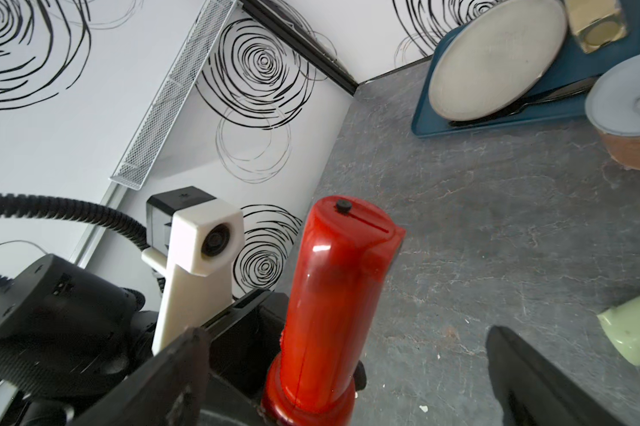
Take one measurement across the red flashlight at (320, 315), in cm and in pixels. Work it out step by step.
Physical size ≈ 3.3 cm
Edges: (289, 306), (368, 329)
Size in the image = √((368 − 289)² + (329 − 306)²) = 82 px
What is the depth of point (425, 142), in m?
0.509
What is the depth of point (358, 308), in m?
0.107
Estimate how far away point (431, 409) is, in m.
0.322
